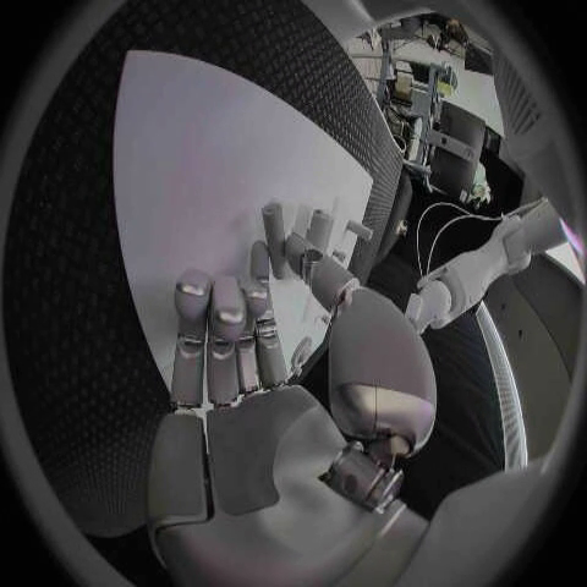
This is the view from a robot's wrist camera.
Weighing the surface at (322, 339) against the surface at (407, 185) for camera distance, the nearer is the surface at (322, 339).
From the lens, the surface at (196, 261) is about 10.0cm away.
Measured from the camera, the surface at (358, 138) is 18.9cm away.
